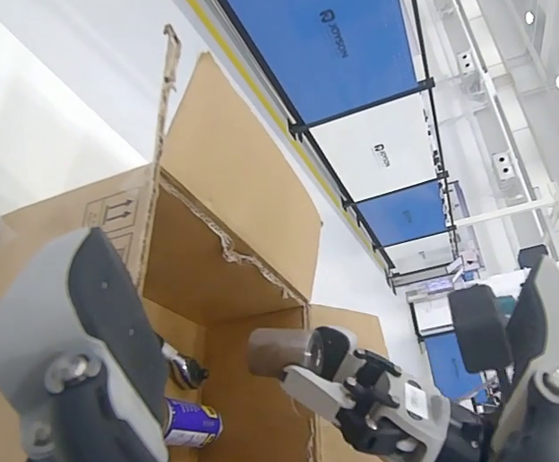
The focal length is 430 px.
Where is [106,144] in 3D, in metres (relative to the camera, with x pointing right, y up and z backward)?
(-0.203, 0.101, -0.523)

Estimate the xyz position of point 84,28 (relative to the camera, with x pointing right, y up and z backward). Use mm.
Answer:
(-653, 680, -1493)

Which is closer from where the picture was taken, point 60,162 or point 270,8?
point 60,162

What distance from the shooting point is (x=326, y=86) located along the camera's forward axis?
120.88 inches

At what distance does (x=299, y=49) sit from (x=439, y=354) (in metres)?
5.205

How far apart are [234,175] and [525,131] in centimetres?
735.4

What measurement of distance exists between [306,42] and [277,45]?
0.621 feet

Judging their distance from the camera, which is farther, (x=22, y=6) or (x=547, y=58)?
(x=547, y=58)

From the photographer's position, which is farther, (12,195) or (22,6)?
(22,6)

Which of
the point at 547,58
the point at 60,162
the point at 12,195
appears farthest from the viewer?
the point at 547,58

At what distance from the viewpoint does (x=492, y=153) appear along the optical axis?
6.450 meters

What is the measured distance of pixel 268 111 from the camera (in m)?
3.050

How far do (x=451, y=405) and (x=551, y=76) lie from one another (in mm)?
7710

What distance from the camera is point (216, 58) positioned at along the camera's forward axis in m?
2.440

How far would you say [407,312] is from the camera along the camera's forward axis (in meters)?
6.352

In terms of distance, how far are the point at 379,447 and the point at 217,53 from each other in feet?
8.182

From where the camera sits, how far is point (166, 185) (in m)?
0.339

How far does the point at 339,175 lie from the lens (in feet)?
13.242

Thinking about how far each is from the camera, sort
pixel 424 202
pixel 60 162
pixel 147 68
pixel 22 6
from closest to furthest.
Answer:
pixel 60 162, pixel 22 6, pixel 147 68, pixel 424 202

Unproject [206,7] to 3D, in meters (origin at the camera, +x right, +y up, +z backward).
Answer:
(-0.414, 1.268, -2.478)

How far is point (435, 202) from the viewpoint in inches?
179.41

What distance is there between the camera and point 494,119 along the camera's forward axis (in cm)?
650.6

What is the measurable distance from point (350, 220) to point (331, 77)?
1.959 metres
